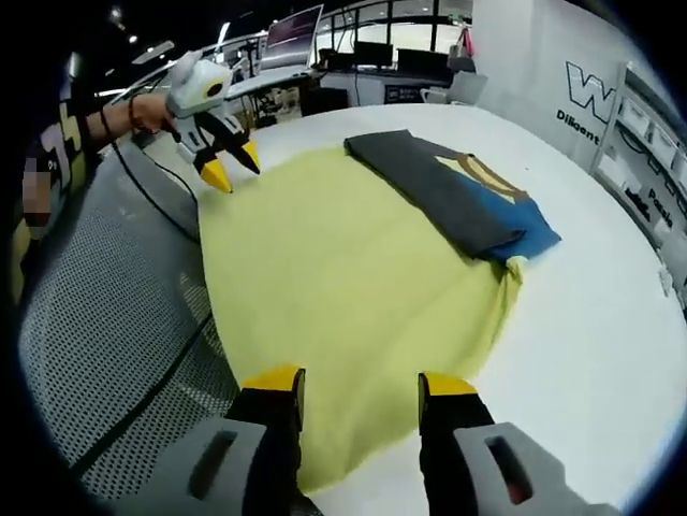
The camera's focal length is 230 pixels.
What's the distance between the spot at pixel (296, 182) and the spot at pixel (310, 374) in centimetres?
Approx. 23.4 cm
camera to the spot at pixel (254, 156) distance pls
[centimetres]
Approx. 25.5 cm
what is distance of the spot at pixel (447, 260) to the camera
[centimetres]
Approx. 19.7 cm
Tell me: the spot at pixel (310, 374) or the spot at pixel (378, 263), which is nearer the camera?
The spot at pixel (310, 374)
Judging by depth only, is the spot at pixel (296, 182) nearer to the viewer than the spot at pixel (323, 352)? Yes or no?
No
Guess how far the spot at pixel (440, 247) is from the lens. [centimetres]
Approx. 20.6 cm
